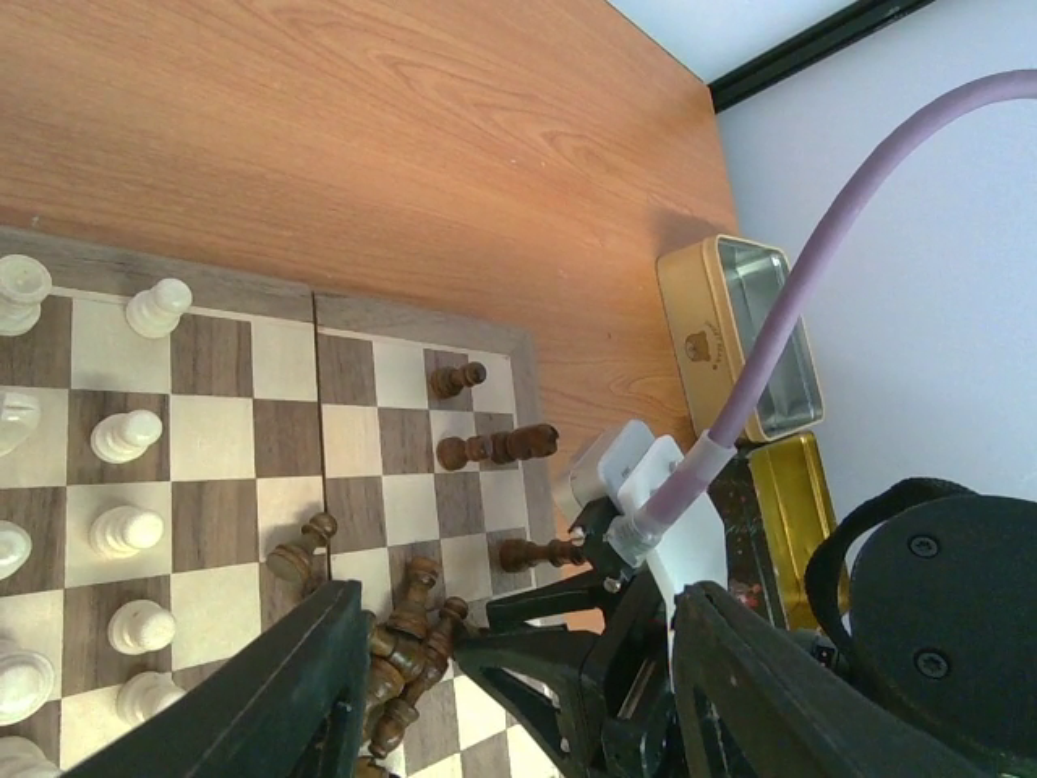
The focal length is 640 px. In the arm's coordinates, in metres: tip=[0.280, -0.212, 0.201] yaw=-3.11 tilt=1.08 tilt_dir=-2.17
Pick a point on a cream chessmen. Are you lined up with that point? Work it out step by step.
Cream chessmen: pixel (127, 435)
Where the gripper would land if lowered vertically: (175, 622)
Error right in the picture ≈ -0.023 m
Error up in the picture ≈ 0.052 m
Picture right, in the arm's axes = (cos(yaw), sin(yaw)) = (cos(-3.11), sin(-3.11)) = (-1.000, -0.032)
Picture up, in the arm's axes = (-sin(yaw), cos(yaw)) = (0.032, -1.000)
Move = error right × picture right + error up × picture up = -0.023 × (-1.000, -0.032) + 0.052 × (0.032, -1.000) = (0.025, -0.051) m
Goal = tip + move = (0.280, -0.212) + (0.025, -0.051) = (0.305, -0.263) m
Distance to move = √(0.025² + (-0.051)²) = 0.057 m
Lined up (within 0.02 m)? 0.057 ≥ 0.02, so no
